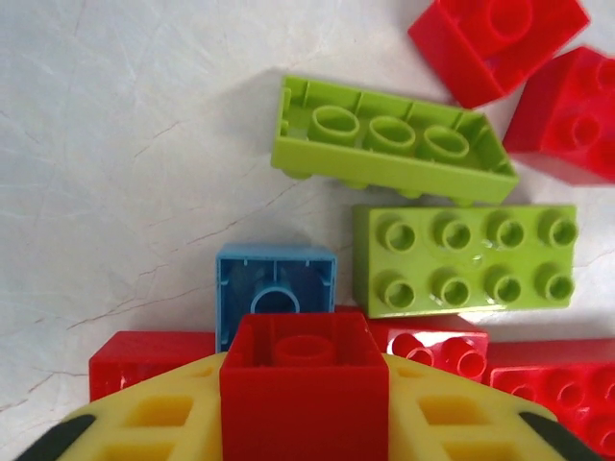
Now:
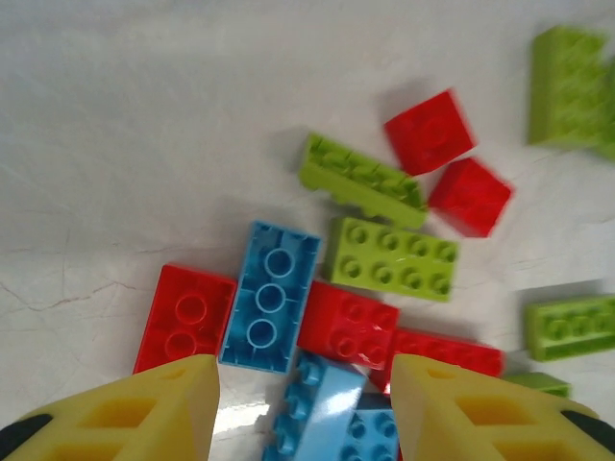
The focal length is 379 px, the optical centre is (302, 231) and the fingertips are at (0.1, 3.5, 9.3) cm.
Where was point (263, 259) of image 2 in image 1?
[248, 310]
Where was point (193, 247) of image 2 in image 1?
[150, 298]
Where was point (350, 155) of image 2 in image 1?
[359, 99]
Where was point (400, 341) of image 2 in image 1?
[495, 381]
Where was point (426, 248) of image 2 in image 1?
[517, 230]
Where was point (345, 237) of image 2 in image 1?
[376, 243]
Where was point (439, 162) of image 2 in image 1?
[519, 73]
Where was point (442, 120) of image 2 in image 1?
out of view
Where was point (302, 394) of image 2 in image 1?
out of view
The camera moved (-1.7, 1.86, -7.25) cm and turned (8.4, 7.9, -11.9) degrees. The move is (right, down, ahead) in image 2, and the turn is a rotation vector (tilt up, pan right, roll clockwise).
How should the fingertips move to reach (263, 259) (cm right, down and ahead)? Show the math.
In image 1: (248, 310)
Lens distortion: small
Corrected for the turn = (248, 310) rotated by (-8.4, -7.9, 11.9) degrees = (168, 354)
Parallax in x = 168 - 263 = -95 px
Pixels from centre = 168 - 302 = -134 px
Depth = (focal length * move right - pixels from centre * move ahead) / parallax = (379 * (-1.7) - (-134) * (-7.25)) / (-95) = (-644.3 - 971.5) / (-95) = -1615.8 / (-95) = 17.0 cm
Right of the camera = (x - centre x) * depth / focal length = (263 - 302) * 17.0 / 379 = -1.7 cm
Down from the camera = (y - centre y) * depth / focal length = (259 - 231) * 17.0 / 379 = 1.3 cm
Offset = (right, down, depth) - fingertips = (-1.7, 1.3, 17.0) - (0.1, 3.5, 9.3) = (-1.8, -2.2, 7.7) cm
Would the fingertips close on that exact spot? no
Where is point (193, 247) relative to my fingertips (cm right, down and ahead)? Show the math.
In image 1: (150, 298)
Lens distortion: small
Corrected for the turn = (150, 298) rotated by (-8.4, -7.9, 11.9) degrees = (61, 321)
Parallax in x = 61 - 193 = -132 px
Pixels from centre = 61 - 302 = -241 px
Depth = (focal length * move right - pixels from centre * move ahead) / parallax = (379 * (-1.7) - (-241) * (-7.25)) / (-132) = (-644.3 - 1747.25) / (-132) = -2391.55 / (-132) = 18.1 cm
Right of the camera = (x - centre x) * depth / focal length = (193 - 302) * 18.1 / 379 = -5.2 cm
Down from the camera = (y - centre y) * depth / focal length = (247 - 231) * 18.1 / 379 = 0.8 cm
Offset = (right, down, depth) - fingertips = (-5.2, 0.8, 18.1) - (0.1, 3.5, 9.3) = (-5.3, -2.7, 8.8) cm
Would the fingertips close on that exact spot? no
